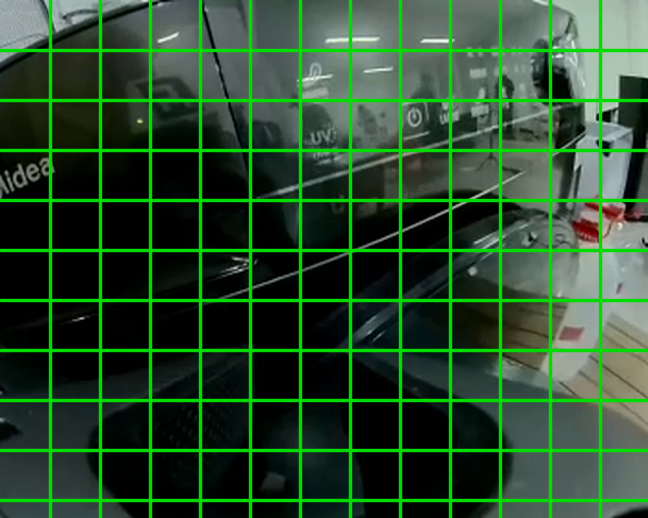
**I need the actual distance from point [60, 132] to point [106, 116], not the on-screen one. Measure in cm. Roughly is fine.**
2

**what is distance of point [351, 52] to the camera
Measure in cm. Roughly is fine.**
11

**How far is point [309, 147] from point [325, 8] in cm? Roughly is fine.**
6

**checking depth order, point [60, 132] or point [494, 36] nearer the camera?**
point [60, 132]

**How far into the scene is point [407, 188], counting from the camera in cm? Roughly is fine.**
15

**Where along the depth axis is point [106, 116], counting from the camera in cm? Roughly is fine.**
8

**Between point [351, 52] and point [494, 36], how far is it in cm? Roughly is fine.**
11

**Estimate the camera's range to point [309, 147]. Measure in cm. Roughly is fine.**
12

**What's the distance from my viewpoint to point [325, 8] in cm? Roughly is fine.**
9

